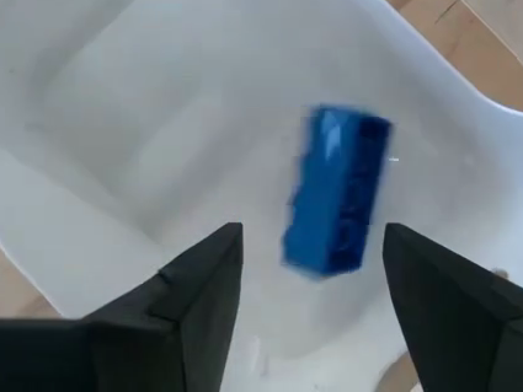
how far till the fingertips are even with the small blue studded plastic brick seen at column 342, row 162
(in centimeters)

It's 5 cm.

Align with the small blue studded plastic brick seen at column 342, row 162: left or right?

Right for the small blue studded plastic brick seen at column 342, row 162.

